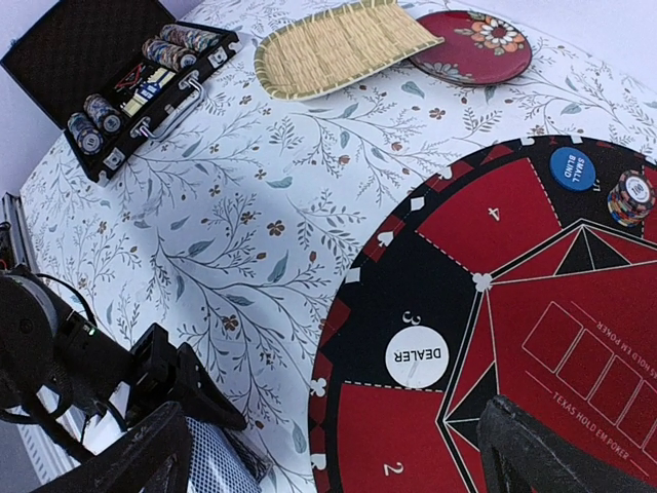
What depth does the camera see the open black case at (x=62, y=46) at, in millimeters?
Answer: Approximately 437 millimeters.
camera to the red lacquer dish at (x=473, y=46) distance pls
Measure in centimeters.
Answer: Approximately 35.2 centimeters.
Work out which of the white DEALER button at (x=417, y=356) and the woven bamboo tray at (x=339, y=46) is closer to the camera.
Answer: The white DEALER button.
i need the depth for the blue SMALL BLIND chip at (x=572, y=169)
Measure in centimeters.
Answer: Approximately 26.6 centimeters.
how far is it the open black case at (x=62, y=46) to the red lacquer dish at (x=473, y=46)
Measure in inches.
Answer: Approximately 26.8 inches.
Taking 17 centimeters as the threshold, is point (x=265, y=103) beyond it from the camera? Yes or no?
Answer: Yes.
